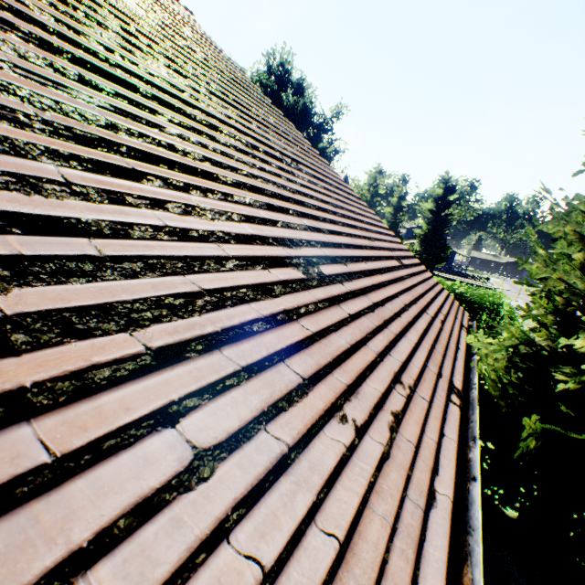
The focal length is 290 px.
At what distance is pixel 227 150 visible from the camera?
2.61 meters

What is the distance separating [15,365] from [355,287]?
254 cm

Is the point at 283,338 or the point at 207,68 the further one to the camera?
the point at 207,68

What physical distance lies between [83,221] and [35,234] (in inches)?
7.4

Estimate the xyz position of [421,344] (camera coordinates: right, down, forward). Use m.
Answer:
(1.50, 0.60, 3.38)

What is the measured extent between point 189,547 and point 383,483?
1.08m

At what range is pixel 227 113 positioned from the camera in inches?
126

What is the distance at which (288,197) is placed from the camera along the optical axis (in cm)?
303

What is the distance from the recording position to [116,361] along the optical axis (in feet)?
3.11

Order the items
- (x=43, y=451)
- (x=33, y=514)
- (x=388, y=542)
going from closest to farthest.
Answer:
(x=33, y=514) → (x=43, y=451) → (x=388, y=542)

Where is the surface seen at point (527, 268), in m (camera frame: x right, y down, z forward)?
(4.43, -0.46, 5.50)

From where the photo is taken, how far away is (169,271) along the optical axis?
1327mm

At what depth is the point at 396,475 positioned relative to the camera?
5.37 ft

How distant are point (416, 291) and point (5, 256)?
16.2ft

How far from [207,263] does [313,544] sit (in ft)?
4.21

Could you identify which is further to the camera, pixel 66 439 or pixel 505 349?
pixel 505 349

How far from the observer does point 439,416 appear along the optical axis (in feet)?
8.33

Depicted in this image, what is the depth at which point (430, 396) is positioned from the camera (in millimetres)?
2670

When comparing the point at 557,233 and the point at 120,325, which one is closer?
the point at 120,325

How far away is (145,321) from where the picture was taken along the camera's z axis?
1103 millimetres

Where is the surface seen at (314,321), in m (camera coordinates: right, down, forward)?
(0.15, 0.19, 1.98)

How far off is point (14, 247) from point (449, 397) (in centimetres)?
347

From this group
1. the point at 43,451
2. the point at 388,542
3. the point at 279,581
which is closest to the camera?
the point at 43,451
